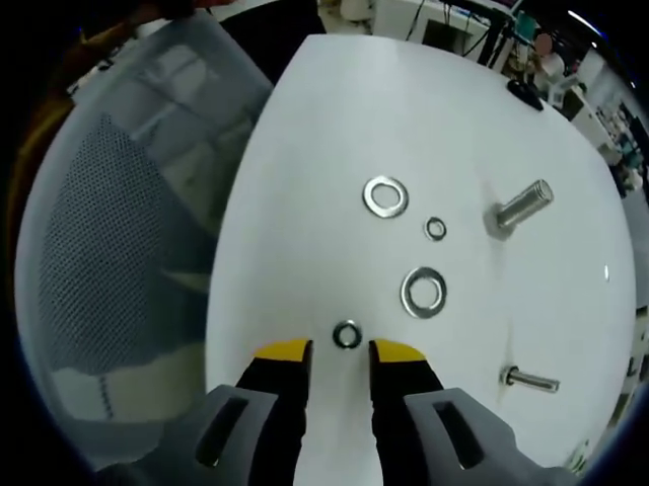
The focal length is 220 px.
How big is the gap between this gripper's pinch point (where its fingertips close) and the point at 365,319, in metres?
0.024

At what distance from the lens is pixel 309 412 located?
0.375 ft

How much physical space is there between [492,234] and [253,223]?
0.639 ft

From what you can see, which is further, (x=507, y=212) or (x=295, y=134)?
(x=295, y=134)

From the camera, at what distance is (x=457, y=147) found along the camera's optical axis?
0.563 ft

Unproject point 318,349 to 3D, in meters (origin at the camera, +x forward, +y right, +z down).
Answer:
(0.128, -0.009, 0.066)

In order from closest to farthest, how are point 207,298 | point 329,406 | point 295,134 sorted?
point 329,406 → point 207,298 → point 295,134

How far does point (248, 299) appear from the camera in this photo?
0.451 feet

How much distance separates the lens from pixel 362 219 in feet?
0.497

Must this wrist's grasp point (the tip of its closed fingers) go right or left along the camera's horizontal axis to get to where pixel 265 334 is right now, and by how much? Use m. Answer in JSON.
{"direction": "left", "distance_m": 0.049}

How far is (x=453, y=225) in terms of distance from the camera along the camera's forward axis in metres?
0.149

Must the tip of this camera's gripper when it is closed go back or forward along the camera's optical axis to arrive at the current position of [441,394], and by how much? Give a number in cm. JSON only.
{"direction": "back", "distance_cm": 7.3}

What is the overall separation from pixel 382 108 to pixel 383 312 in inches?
7.67

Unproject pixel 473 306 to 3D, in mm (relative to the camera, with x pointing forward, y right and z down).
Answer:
(131, 104, 44)

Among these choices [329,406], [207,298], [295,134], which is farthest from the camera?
[295,134]

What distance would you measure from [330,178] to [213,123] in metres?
0.141

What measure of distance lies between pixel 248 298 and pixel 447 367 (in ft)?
0.489

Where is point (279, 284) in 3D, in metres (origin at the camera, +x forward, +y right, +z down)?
(0.140, -0.035, 0.025)

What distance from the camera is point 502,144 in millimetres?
177

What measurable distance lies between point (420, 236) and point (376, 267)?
0.133 ft

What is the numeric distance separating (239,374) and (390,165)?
198 millimetres

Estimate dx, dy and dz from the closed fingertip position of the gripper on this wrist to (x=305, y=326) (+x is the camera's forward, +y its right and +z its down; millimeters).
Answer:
(7, -21, -10)

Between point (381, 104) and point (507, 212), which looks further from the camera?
point (381, 104)

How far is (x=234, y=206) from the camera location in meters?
0.158

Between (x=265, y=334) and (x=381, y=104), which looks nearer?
(x=265, y=334)

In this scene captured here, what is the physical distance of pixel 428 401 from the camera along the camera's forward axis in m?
0.051

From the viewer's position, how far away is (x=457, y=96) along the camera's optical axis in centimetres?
20.1
